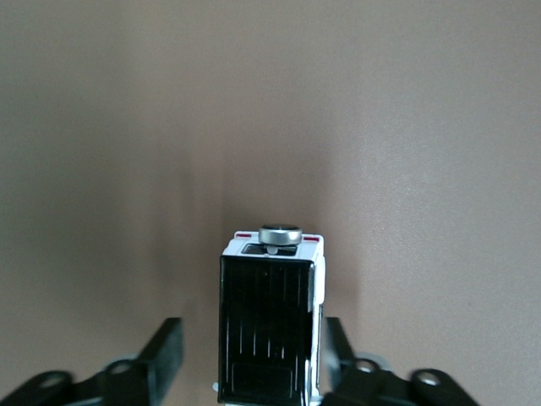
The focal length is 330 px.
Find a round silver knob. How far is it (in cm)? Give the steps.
Location: (273, 234)
Edges: (259, 235), (301, 235)
Size in the image = 301 − 259 = 42 px
Real size ≈ 2.0 cm
Depth = focal length × real size ÷ size in the image = 330 × 2.0 ÷ 42 = 15.7 cm
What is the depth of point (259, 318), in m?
0.141
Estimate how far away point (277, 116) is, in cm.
18.6
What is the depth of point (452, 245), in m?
0.177
